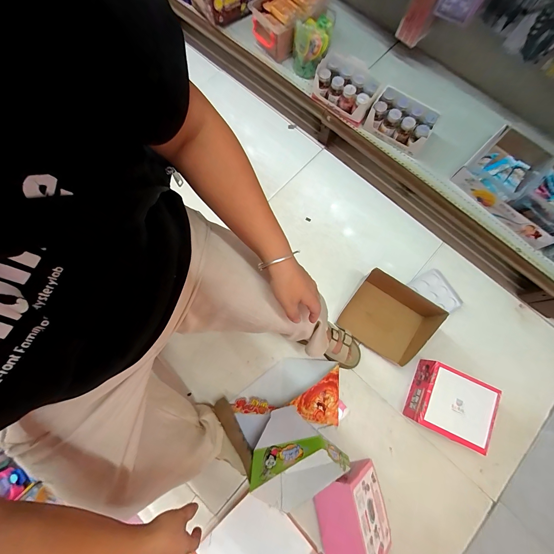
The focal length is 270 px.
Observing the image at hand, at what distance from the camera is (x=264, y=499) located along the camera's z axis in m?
0.726

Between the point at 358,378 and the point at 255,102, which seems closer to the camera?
the point at 358,378

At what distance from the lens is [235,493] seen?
0.800 metres

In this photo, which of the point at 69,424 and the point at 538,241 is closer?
the point at 69,424

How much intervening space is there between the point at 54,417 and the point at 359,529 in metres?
0.790

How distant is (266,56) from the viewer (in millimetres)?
969

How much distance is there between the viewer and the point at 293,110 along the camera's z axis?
1.110 m

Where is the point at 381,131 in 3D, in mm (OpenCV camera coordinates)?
(338, -470, 873)

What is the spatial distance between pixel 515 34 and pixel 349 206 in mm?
623

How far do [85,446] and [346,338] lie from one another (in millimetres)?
711

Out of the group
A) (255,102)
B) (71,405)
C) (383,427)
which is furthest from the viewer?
(255,102)

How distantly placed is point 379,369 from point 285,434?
37.6cm

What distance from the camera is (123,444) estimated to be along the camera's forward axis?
1.445 feet

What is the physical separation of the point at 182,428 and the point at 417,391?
69.3 centimetres

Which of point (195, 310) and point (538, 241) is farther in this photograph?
point (538, 241)

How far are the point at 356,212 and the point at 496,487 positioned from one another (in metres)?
1.010

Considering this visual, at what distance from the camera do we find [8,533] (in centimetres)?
24.2

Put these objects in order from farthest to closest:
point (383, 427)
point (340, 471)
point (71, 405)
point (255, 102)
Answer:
point (255, 102) > point (383, 427) > point (340, 471) > point (71, 405)

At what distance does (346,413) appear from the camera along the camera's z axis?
88.7cm

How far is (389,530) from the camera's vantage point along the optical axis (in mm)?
805

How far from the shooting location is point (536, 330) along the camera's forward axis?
0.932 m

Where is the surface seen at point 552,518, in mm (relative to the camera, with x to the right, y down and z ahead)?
(834, 733, 819)

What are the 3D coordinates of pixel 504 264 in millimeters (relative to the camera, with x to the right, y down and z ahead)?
(797, -43, 949)
